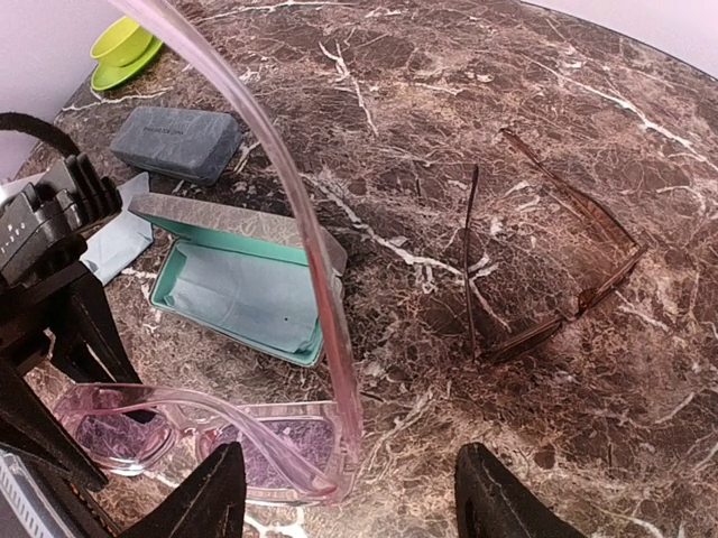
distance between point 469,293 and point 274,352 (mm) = 142
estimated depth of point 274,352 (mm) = 260
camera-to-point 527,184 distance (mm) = 280
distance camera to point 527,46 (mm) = 334
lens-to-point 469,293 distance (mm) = 261
